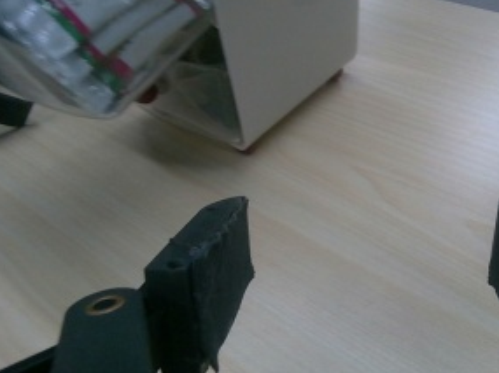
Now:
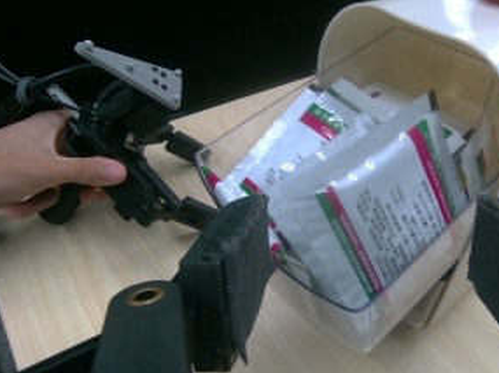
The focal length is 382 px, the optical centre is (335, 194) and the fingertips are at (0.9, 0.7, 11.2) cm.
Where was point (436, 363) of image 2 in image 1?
[272, 179]
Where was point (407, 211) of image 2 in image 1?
out of view
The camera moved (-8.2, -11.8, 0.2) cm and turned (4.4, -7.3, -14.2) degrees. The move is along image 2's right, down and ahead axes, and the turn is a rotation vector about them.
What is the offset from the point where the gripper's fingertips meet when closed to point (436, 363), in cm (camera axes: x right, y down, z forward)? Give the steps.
Match in image 1: (272, 179)
Lens distortion: small
Without the rotation = (272, 179) rotated by (-4.4, 7.3, 14.2) degrees = (323, 199)
Parallax in y = 199 - 363 = -164 px
Pixels from centre = 199 - 194 = 5 px
Depth = (focal length · move down - pixels from centre · move ahead) / parallax = (382 · (-11.8) - 5 · 0.2) / (-164) = (-4507.6 - 1) / (-164) = -4508.6 / (-164) = 27.5 cm
Right of the camera = (x - centre x) · depth / focal length = (436 - 335) · 27.5 / 382 = 7.3 cm
Down from the camera = (y - centre y) · depth / focal length = (363 - 194) · 27.5 / 382 = 12.2 cm
Offset = (right, down, depth) - fingertips = (7.3, 12.2, 27.5) - (0.9, 0.7, 11.2) = (6.4, 11.5, 16.3) cm
Would the fingertips close on that exact spot? no
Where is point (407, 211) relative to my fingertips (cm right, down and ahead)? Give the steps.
Match in image 1: out of view, so can't triangulate
Depth ≈ 16.3 cm
Right of the camera = (x - centre x) · depth / focal length = (407 - 335) · 16.3 / 382 = 3.1 cm
Down from the camera = (y - centre y) · depth / focal length = (211 - 194) · 16.3 / 382 = 0.7 cm
Offset = (right, down, depth) - fingertips = (3.1, 0.7, 16.3) - (0.9, 0.7, 11.2) = (2.2, 0.0, 5.1) cm
Would the fingertips close on that exact spot? no
